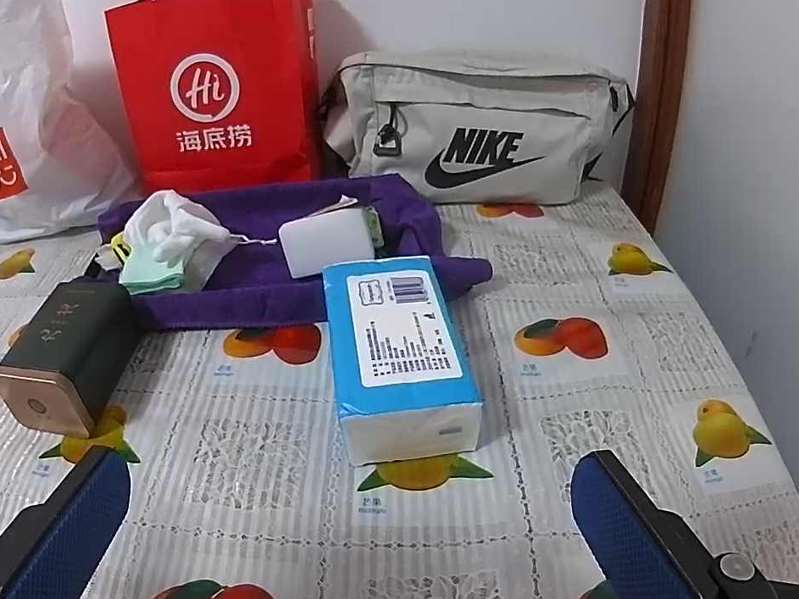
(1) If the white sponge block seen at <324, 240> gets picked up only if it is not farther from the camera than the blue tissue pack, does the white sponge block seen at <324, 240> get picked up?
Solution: no
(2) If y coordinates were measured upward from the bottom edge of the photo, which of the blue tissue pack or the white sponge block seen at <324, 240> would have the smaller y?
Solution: the blue tissue pack
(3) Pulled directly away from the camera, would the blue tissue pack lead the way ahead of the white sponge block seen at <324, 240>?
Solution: no
